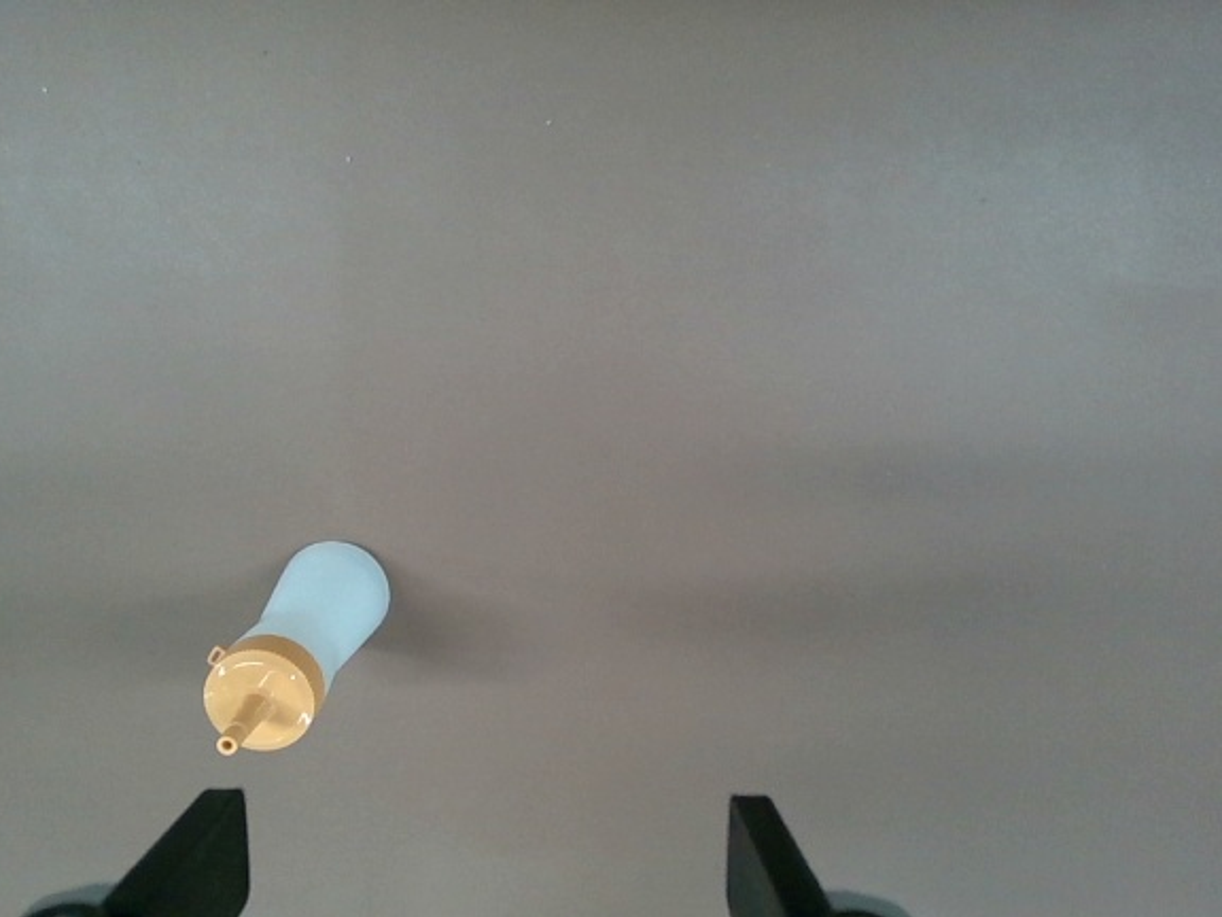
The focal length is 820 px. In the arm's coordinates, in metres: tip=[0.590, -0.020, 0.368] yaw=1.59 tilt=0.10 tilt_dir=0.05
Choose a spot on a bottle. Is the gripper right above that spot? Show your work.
Bottle: at (268, 688)
Spot straight below the gripper: (523, 482)
Gap right in the picture: about -0.118 m
Gap up in the picture: about -0.068 m
Picture right, in the arm's axes = (cos(yaw), sin(yaw)) = (cos(1.59), sin(1.59)) = (-0.019, 1.000)
Picture up, in the arm's axes = (-sin(yaw), cos(yaw)) = (-1.000, -0.019)
Move = gap right * picture right + gap up * picture up = -0.118 * (-0.019, 1.000) + (-0.068) * (-1.000, -0.019) = (0.070, -0.117) m
Goal = tip + move = (0.590, -0.020) + (0.070, -0.117) = (0.660, -0.137) m
Distance to move = sqrt(0.070^2 + (-0.117)^2) = 0.136 m
Lined up (within 0.02 m)? 0.136 >= 0.02, so no
